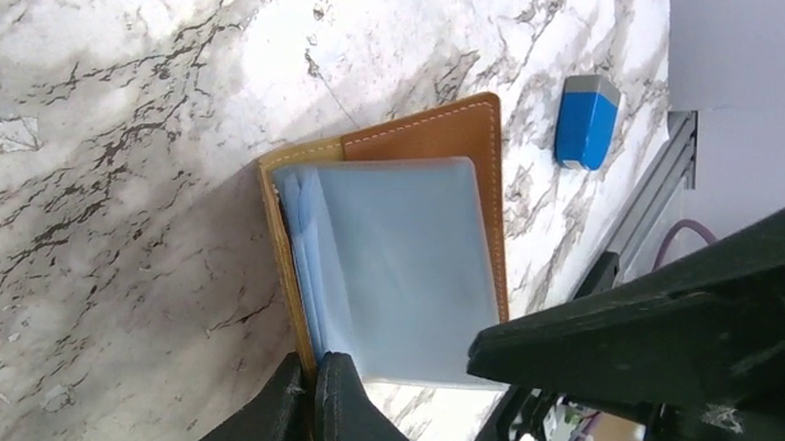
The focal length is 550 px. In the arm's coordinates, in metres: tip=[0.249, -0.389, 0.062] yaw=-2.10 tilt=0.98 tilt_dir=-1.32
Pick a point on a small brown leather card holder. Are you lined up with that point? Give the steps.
Small brown leather card holder: at (454, 130)
Where the gripper would land, going straight down: (314, 364)
Gap right in the picture ≈ 0.067 m
Gap up in the picture ≈ 0.062 m
Picture right, in the arm's axes = (cos(yaw), sin(yaw)) = (cos(-2.10), sin(-2.10)) = (-0.505, -0.863)
Picture up, in the arm's axes = (-sin(yaw), cos(yaw)) = (0.863, -0.505)
Move = gap right × picture right + gap up × picture up = 0.067 × (-0.505, -0.863) + 0.062 × (0.863, -0.505) = (0.020, -0.089) m
Target = tip + move = (0.249, -0.389) + (0.020, -0.089) = (0.269, -0.478) m
Distance to move = √(0.020² + (-0.089)²) = 0.091 m
Lined up (within 0.02 m)? 0.091 ≥ 0.02, so no
